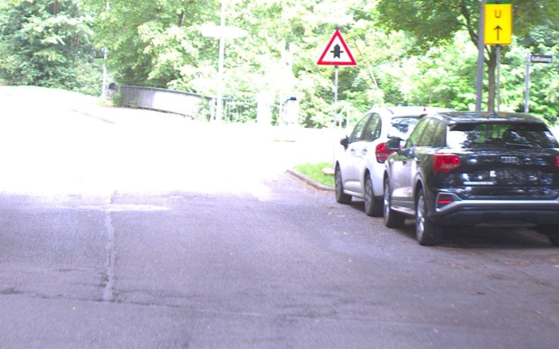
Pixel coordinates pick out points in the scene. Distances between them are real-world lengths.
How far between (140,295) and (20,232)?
22.0ft

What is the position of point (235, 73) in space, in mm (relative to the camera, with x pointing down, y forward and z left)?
(-4337, 75883, 1911)

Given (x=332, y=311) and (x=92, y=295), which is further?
(x=92, y=295)

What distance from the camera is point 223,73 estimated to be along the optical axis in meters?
72.6

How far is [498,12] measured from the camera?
32531 mm

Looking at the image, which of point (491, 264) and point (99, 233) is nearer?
point (491, 264)

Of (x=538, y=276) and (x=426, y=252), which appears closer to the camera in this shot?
(x=538, y=276)

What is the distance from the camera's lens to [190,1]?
244 ft

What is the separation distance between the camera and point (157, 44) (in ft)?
250

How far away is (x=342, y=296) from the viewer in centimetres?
1478

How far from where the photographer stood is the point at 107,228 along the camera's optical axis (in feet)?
72.9

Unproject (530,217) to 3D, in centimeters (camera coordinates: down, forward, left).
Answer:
(48, 1925, -275)

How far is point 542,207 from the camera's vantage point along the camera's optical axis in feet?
63.0

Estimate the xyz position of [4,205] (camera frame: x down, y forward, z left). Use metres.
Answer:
(0.44, 25.51, 3.96)

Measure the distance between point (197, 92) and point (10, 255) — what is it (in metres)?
50.0

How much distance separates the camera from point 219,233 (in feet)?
70.4

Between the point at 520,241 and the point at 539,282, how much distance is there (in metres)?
4.76

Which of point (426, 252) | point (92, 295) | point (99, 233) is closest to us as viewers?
point (92, 295)

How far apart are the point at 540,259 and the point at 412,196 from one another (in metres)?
3.09

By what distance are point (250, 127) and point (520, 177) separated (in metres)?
39.4

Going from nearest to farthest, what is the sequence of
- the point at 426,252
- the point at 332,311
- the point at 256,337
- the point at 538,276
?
the point at 256,337 → the point at 332,311 → the point at 538,276 → the point at 426,252

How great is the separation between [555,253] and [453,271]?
238 cm

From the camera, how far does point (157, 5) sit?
7523cm
